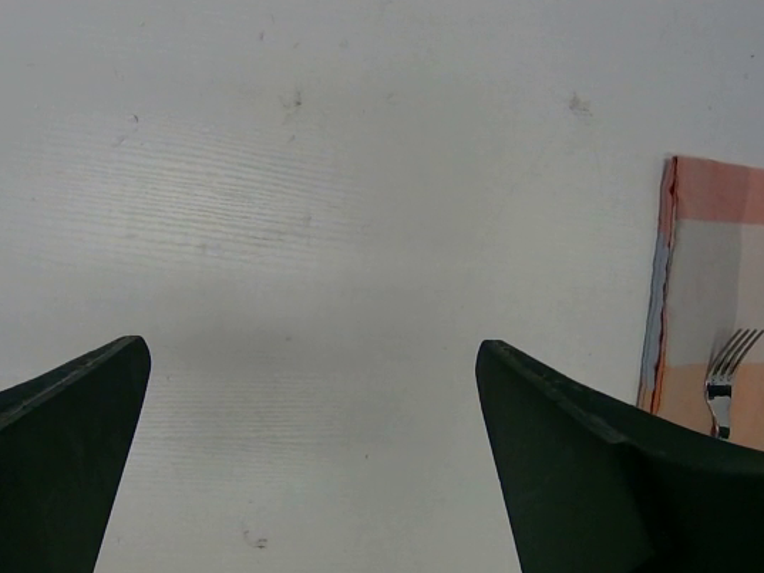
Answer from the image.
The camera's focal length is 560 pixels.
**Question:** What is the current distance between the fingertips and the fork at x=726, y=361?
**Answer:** Distance is 0.391 meters.

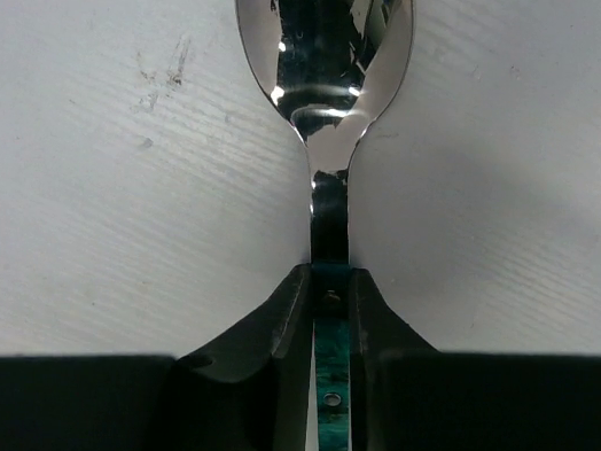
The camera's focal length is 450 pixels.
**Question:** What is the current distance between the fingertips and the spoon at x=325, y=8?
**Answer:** Distance is 0.082 meters.

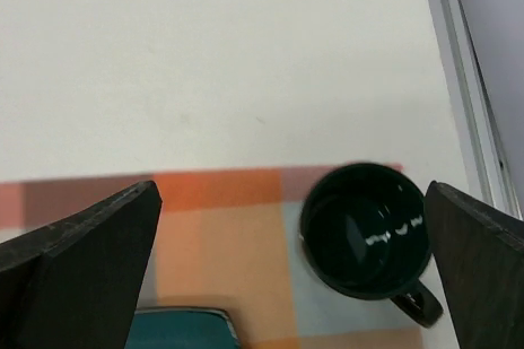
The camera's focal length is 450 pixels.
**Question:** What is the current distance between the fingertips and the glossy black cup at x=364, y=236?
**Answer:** Distance is 0.230 meters.

